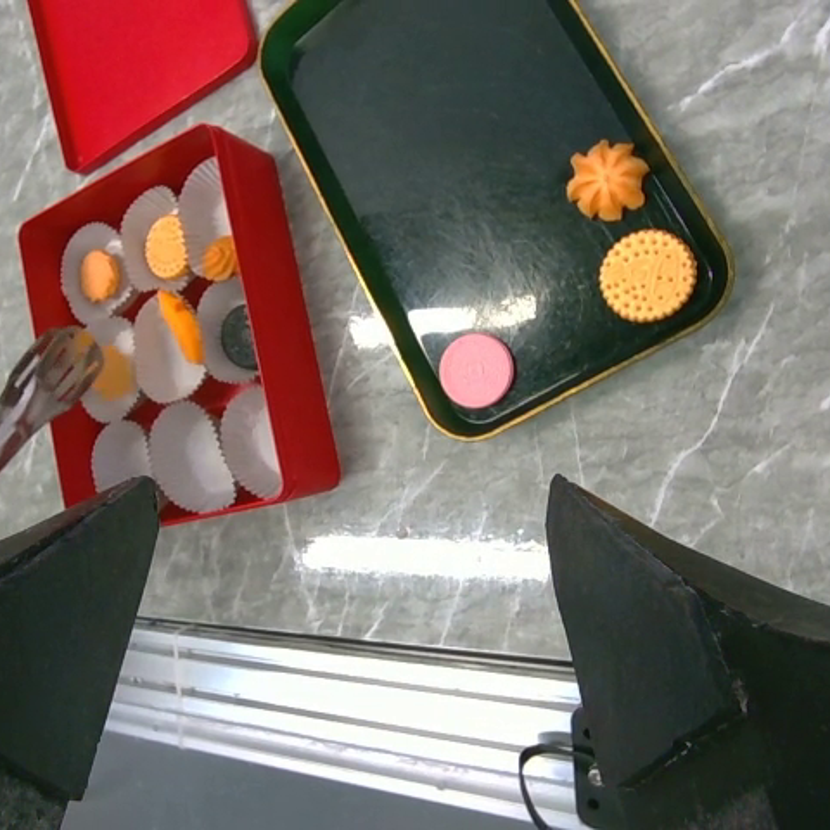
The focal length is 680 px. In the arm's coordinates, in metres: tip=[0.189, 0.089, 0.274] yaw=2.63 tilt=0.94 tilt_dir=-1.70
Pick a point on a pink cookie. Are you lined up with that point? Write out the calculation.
Pink cookie: at (476, 370)
Where the gripper would land, going straight down: (585, 431)
Gap right in the picture ≈ -0.061 m
Gap up in the picture ≈ 0.035 m
Picture right, in the arm's axes = (cos(yaw), sin(yaw)) = (cos(2.63), sin(2.63)) = (-0.872, 0.490)
Picture up, in the arm's axes = (-sin(yaw), cos(yaw)) = (-0.490, -0.872)
Move = gap right · picture right + gap up · picture up = -0.061 · (-0.872, 0.490) + 0.035 · (-0.490, -0.872) = (0.036, -0.060) m
Goal = tip + move = (0.189, 0.089) + (0.036, -0.060) = (0.225, 0.029) m
Distance to move = √(0.036² + (-0.060)²) = 0.070 m
Lined up (within 0.02 m)? 0.070 ≥ 0.02, so no
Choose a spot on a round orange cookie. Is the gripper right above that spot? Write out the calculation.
Round orange cookie: at (645, 275)
Where the gripper would land, going straight down: (585, 431)
Gap right in the picture ≈ 0.034 m
Gap up in the picture ≈ 0.083 m
Picture right, in the arm's axes = (cos(yaw), sin(yaw)) = (cos(2.63), sin(2.63)) = (-0.872, 0.490)
Picture up, in the arm's axes = (-sin(yaw), cos(yaw)) = (-0.490, -0.872)
Move = gap right · picture right + gap up · picture up = 0.034 · (-0.872, 0.490) + 0.083 · (-0.490, -0.872) = (-0.070, -0.056) m
Goal = tip + move = (0.189, 0.089) + (-0.070, -0.056) = (0.119, 0.033) m
Distance to move = √((-0.070)² + (-0.056)²) = 0.090 m
Lined up (within 0.02 m)? 0.090 ≥ 0.02, so no
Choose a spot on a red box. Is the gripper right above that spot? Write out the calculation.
Red box: at (298, 398)
Where the gripper would land, going straight down: (585, 431)
Gap right in the picture ≈ -0.172 m
Gap up in the picture ≈ 0.018 m
Picture right, in the arm's axes = (cos(yaw), sin(yaw)) = (cos(2.63), sin(2.63)) = (-0.872, 0.490)
Picture up, in the arm's axes = (-sin(yaw), cos(yaw)) = (-0.490, -0.872)
Move = gap right · picture right + gap up · picture up = -0.172 · (-0.872, 0.490) + 0.018 · (-0.490, -0.872) = (0.141, -0.100) m
Goal = tip + move = (0.189, 0.089) + (0.141, -0.100) = (0.330, -0.011) m
Distance to move = √(0.141² + (-0.100)²) = 0.173 m
Lined up (within 0.02 m)? 0.173 ≥ 0.02, so no
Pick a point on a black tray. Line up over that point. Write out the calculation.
Black tray: at (462, 154)
Where the gripper would land, going straight down: (585, 431)
Gap right in the picture ≈ -0.073 m
Gap up in the picture ≈ 0.168 m
Picture right, in the arm's axes = (cos(yaw), sin(yaw)) = (cos(2.63), sin(2.63)) = (-0.872, 0.490)
Picture up, in the arm's axes = (-sin(yaw), cos(yaw)) = (-0.490, -0.872)
Move = gap right · picture right + gap up · picture up = -0.073 · (-0.872, 0.490) + 0.168 · (-0.490, -0.872) = (-0.019, -0.182) m
Goal = tip + move = (0.189, 0.089) + (-0.019, -0.182) = (0.170, -0.093) m
Distance to move = √((-0.019)² + (-0.182)²) = 0.183 m
Already lined up (within 0.02 m)? 0.183 ≥ 0.02, so no
